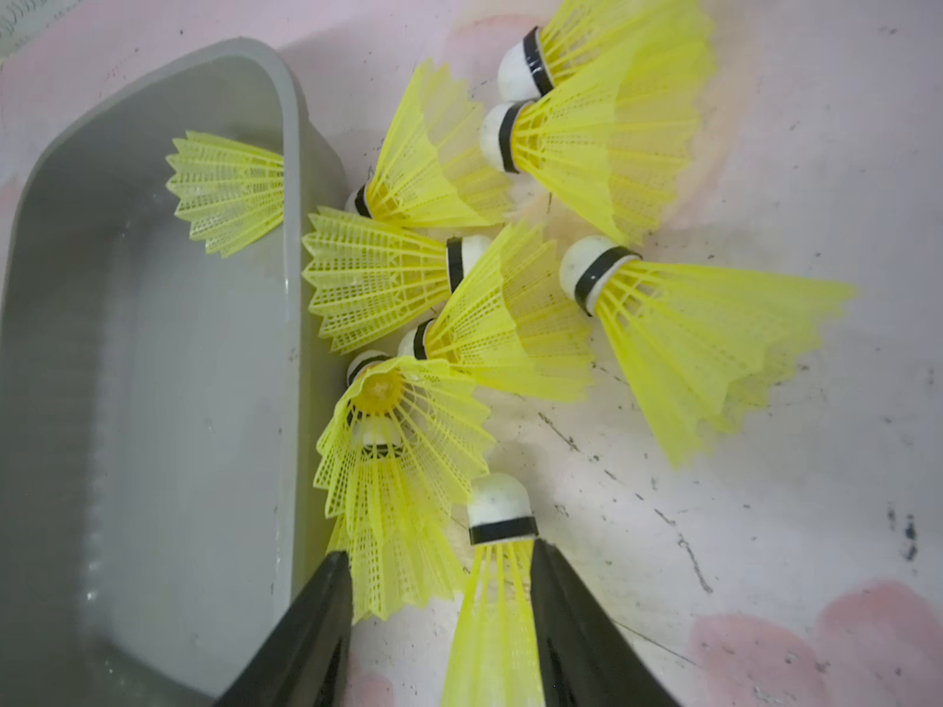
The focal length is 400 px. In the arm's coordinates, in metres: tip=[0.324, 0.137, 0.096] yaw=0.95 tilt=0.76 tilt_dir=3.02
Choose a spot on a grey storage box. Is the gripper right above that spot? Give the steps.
Grey storage box: at (294, 306)
Going straight down, the gripper lands at: (502, 521)
Error right in the picture ~ -0.067 m
Error up in the picture ~ 0.074 m
Picture right, in the arm's axes = (cos(yaw), sin(yaw)) = (cos(0.95), sin(0.95)) = (0.582, 0.813)
Picture up, in the arm's axes = (-sin(yaw), cos(yaw)) = (-0.813, 0.582)
Move = error right * picture right + error up * picture up = -0.067 * (0.582, 0.813) + 0.074 * (-0.813, 0.582) = (-0.099, -0.011) m
Target = tip + move = (0.324, 0.137) + (-0.099, -0.011) = (0.225, 0.126) m
Distance to move = sqrt((-0.099)**2 + (-0.011)**2) = 0.100 m
Lined up (within 0.02 m)? 0.100 >= 0.02, so no
